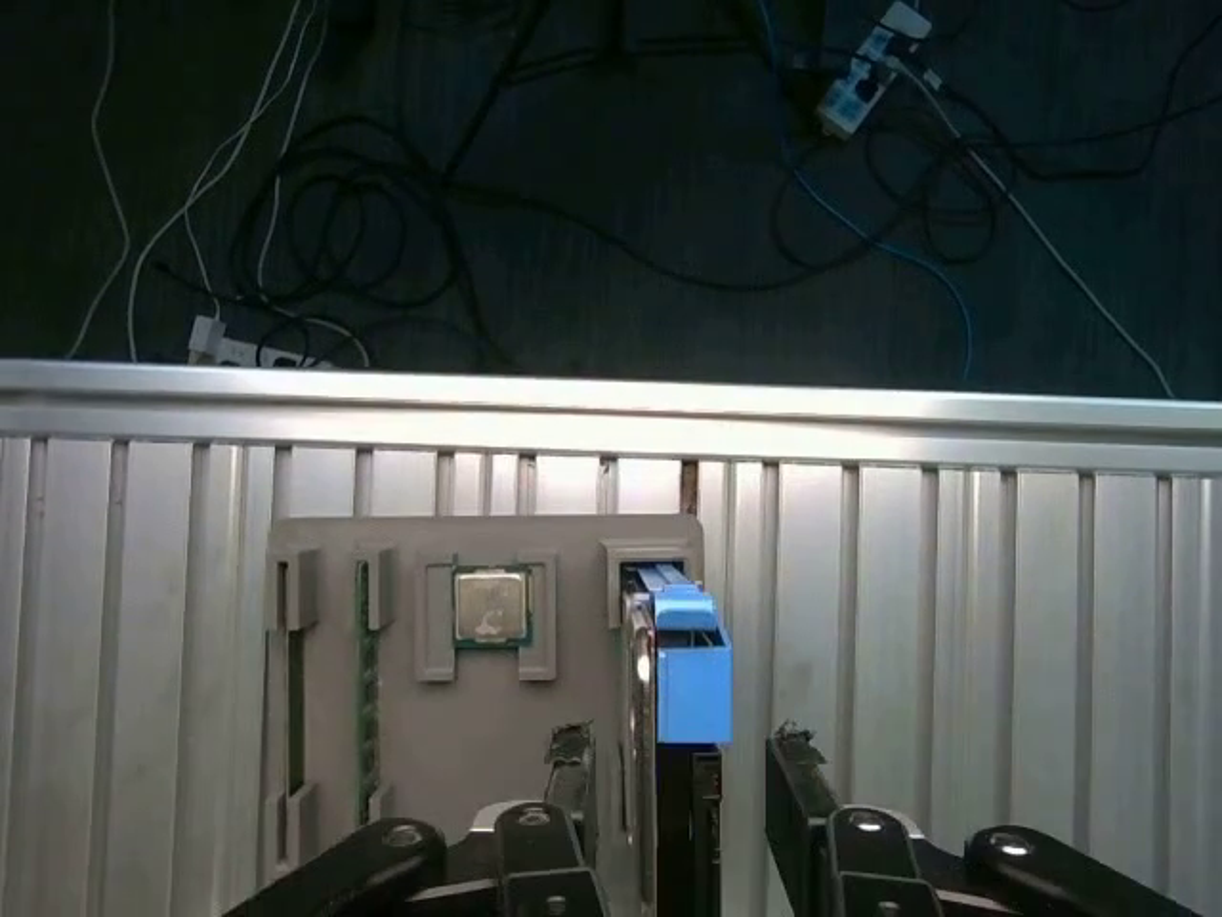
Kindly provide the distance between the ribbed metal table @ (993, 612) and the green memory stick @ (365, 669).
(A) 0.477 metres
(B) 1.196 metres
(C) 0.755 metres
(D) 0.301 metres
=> (D)
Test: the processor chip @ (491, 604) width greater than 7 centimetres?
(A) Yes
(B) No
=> (B)
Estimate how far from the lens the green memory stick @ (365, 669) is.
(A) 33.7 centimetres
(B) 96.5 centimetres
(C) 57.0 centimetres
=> (A)
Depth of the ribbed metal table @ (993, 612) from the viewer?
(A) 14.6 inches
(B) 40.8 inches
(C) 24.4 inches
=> (A)
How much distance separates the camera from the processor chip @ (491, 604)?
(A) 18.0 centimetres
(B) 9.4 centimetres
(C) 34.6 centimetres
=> (C)
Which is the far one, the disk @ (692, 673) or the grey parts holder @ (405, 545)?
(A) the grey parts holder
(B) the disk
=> (A)
